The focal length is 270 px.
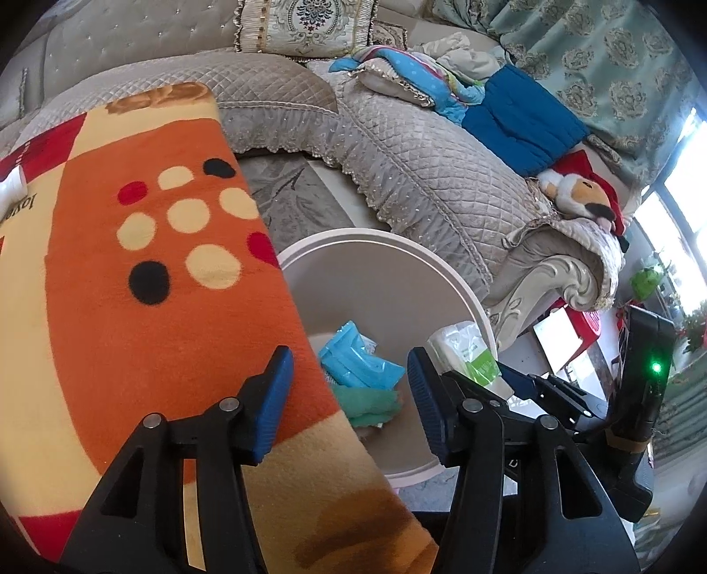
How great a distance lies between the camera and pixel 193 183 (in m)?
0.176

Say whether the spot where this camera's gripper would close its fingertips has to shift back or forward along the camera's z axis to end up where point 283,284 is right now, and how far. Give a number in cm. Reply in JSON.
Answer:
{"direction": "forward", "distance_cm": 3.1}

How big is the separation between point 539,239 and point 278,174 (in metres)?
0.893

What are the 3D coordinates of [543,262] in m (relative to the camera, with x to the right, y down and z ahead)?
(0.415, -0.055, 0.475)

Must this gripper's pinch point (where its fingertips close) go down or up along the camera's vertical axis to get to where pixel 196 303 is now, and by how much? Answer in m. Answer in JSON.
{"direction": "up", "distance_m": 0.027}

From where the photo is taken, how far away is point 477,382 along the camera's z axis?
0.173 metres

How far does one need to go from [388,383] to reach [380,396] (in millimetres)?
26

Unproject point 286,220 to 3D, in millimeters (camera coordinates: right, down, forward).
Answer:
(-203, -222, 850)

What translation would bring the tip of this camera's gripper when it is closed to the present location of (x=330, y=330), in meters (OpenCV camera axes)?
(-0.031, 0.033, 0.313)

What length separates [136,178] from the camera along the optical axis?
0.163m

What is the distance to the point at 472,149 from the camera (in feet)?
2.100

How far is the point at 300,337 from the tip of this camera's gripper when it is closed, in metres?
0.033

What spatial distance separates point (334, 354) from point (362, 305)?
0.271 feet

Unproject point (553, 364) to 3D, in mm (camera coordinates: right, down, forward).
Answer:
(613, 228, 625)

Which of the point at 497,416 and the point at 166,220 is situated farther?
the point at 166,220

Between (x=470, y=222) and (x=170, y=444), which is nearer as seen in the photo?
(x=170, y=444)

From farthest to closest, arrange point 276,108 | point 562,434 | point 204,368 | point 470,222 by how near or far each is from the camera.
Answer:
point 276,108 > point 470,222 > point 204,368 > point 562,434

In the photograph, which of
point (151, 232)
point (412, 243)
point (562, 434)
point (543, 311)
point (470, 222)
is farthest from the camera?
point (543, 311)

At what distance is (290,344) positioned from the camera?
5.60 inches

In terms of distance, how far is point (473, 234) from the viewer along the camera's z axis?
0.570 meters

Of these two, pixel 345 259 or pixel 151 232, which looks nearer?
pixel 151 232

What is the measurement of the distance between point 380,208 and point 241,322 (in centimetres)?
76.2

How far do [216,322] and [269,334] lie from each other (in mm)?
30

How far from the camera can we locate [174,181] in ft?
0.565

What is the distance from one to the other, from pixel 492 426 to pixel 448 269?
25.9cm

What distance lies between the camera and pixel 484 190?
56.9 centimetres

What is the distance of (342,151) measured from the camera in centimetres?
95.4
